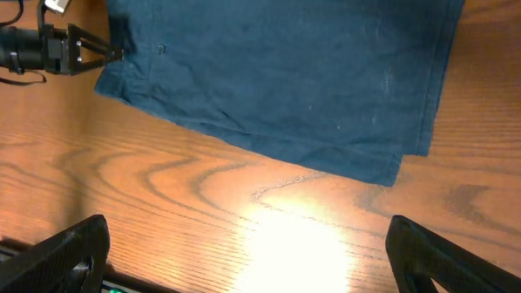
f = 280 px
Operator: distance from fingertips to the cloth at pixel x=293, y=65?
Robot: 31.7 centimetres.
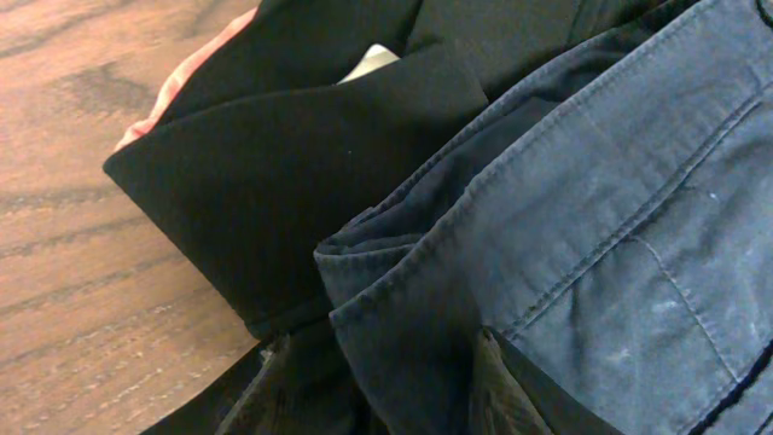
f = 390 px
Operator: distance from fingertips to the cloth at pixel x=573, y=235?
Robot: 7.5 centimetres.
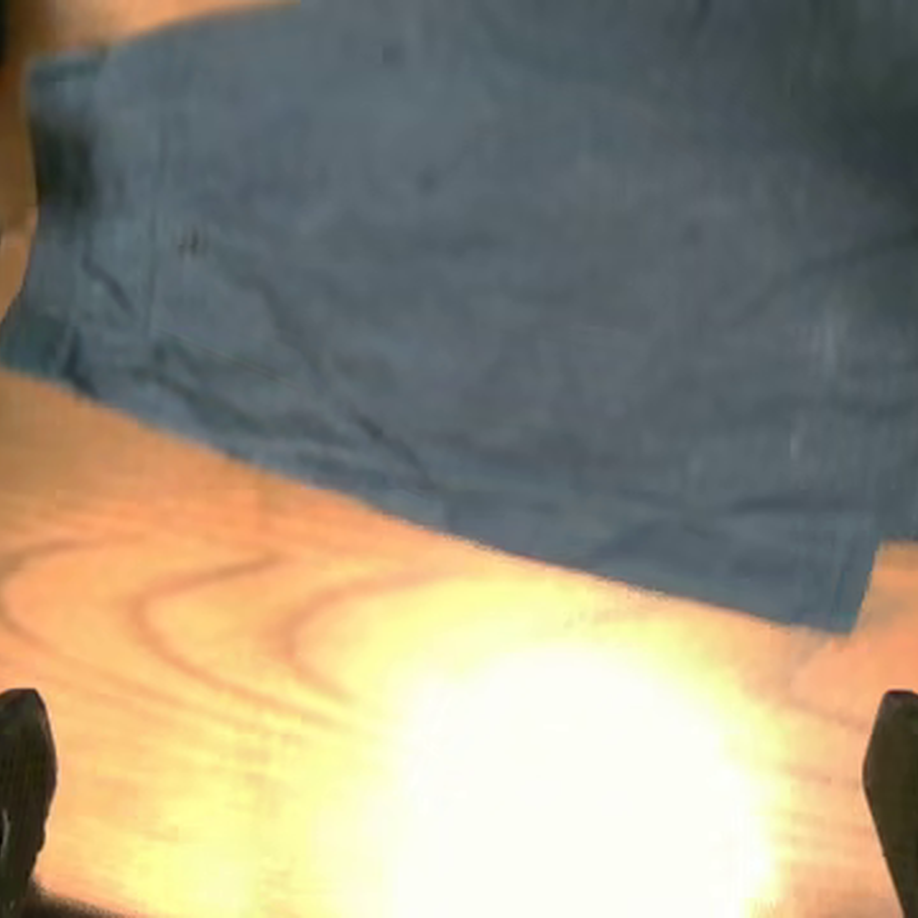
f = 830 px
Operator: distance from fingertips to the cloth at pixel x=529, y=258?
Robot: 33.4 centimetres.
